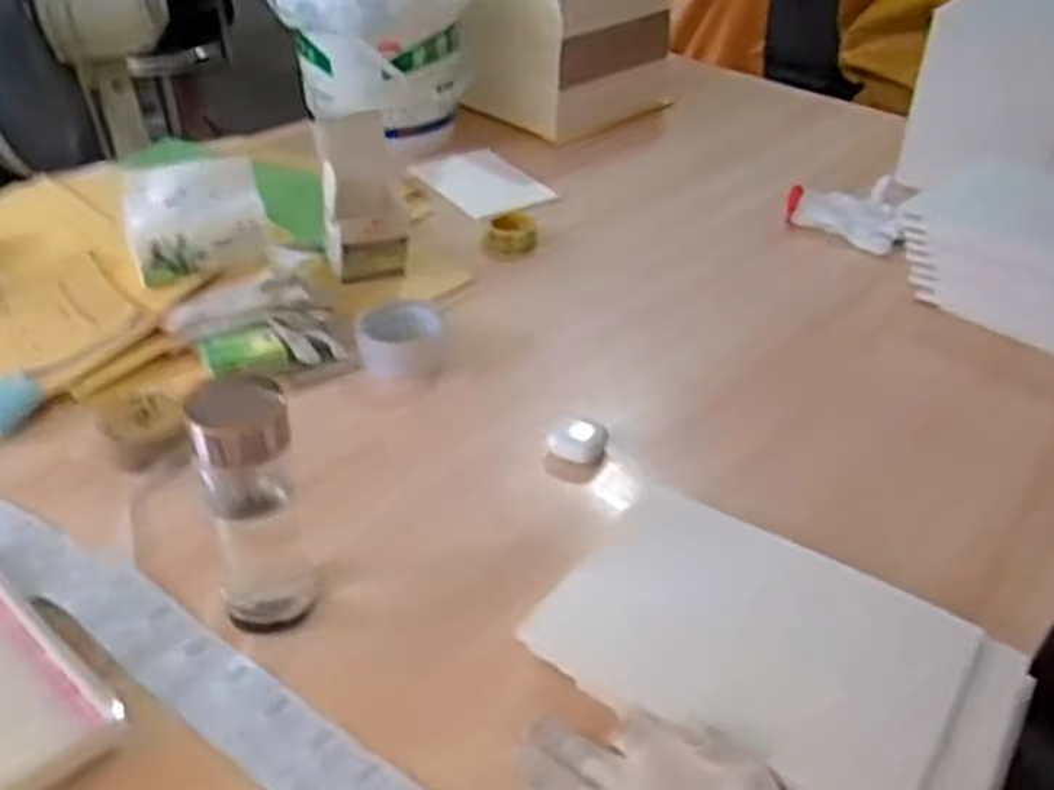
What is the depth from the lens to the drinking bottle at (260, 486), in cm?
67.0
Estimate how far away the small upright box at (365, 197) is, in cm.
109.7
